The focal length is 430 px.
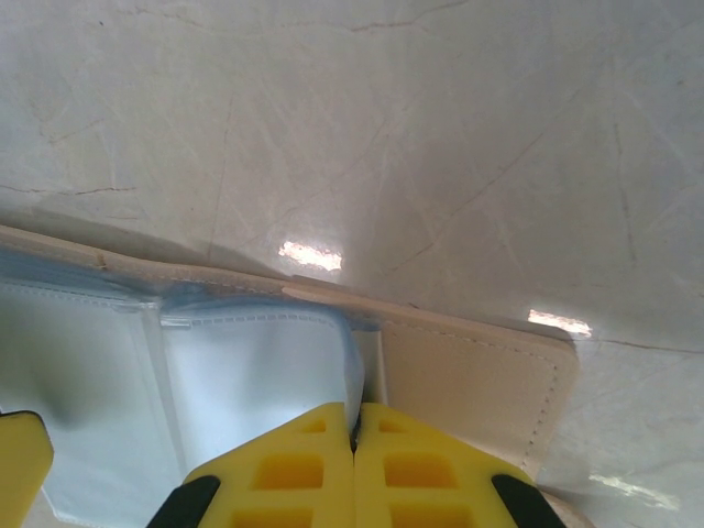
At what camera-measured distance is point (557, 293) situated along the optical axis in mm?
75

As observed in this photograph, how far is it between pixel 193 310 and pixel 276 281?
20mm

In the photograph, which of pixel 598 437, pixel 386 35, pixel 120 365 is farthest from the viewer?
pixel 120 365

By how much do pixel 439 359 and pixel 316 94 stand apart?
5.6 cm

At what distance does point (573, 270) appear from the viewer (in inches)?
2.84

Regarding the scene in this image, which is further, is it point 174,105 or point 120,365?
point 120,365

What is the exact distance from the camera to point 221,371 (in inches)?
3.91

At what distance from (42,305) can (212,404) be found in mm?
48

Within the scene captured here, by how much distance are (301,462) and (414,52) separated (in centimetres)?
6.6

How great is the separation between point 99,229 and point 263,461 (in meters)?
0.067

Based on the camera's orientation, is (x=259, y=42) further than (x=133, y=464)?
No

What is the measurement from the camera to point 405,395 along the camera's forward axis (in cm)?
9.4

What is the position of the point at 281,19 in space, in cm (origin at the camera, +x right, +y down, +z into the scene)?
(-1.0, -3.9, 6.7)

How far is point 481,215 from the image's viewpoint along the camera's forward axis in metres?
0.072

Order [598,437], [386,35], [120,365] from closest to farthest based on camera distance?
[386,35] < [598,437] < [120,365]

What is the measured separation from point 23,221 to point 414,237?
0.096 meters

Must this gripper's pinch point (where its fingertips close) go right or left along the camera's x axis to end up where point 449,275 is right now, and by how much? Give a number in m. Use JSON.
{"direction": "right", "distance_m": 0.017}

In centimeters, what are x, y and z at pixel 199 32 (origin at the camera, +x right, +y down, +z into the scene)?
(-2.5, -3.9, 7.2)

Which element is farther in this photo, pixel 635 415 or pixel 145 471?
pixel 145 471

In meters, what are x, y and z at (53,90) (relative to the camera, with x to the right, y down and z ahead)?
(-0.059, -0.035, 0.085)

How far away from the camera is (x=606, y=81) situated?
0.059m

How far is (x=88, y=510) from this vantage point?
14.6 cm

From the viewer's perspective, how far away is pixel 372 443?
0.234 feet

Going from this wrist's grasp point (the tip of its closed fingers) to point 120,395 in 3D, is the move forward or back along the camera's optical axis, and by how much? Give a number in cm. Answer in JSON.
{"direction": "forward", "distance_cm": 2.0}

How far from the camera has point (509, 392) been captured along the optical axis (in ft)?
0.287

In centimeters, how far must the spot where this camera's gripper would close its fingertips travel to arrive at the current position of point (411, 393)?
1.5

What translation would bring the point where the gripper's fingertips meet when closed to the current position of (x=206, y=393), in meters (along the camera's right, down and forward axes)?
(-0.035, -0.004, 0.011)
